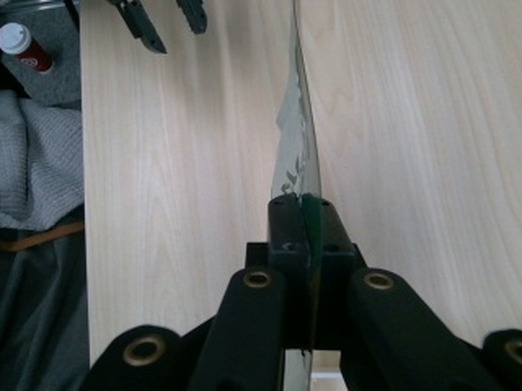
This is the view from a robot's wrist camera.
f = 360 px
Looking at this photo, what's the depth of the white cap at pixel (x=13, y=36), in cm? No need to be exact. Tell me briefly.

The camera is 98 centimeters from the white cap at pixel (x=13, y=36).

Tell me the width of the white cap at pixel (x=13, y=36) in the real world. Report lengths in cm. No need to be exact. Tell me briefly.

Looks like 9 centimeters.

